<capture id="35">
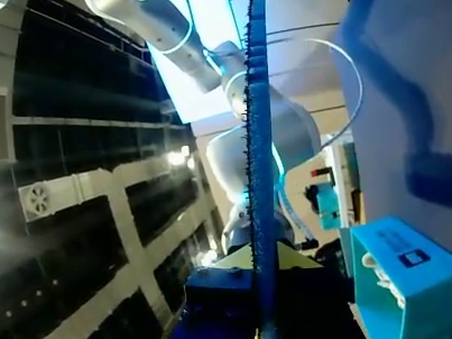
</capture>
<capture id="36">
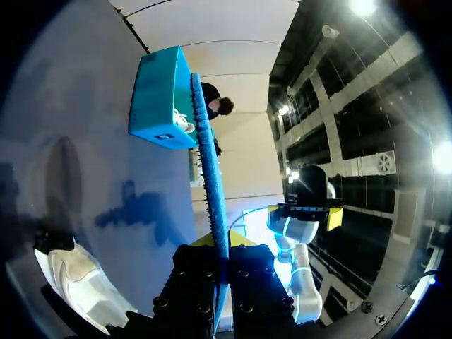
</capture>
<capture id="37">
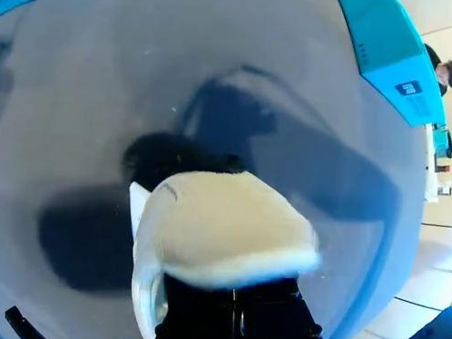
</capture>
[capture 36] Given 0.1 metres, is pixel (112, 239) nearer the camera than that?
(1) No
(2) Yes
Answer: 1
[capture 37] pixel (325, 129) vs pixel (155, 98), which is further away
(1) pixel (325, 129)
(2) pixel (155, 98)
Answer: 1
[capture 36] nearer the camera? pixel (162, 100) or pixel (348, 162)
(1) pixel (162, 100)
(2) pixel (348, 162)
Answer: 1
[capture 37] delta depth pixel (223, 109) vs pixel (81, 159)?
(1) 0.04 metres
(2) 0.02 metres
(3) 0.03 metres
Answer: 1
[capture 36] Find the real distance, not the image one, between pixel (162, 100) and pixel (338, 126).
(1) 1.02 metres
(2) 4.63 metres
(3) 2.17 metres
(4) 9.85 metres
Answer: 2
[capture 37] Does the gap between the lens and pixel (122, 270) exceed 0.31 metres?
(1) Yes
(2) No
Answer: 2
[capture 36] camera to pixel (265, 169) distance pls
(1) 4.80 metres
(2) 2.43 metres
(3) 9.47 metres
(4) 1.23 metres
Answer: 2
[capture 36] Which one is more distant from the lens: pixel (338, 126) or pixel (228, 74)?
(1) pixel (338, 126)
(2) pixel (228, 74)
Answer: 1
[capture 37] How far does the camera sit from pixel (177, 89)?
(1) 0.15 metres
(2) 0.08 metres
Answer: 1
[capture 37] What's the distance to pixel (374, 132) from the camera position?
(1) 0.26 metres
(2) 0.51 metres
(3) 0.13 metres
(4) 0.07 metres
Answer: 1
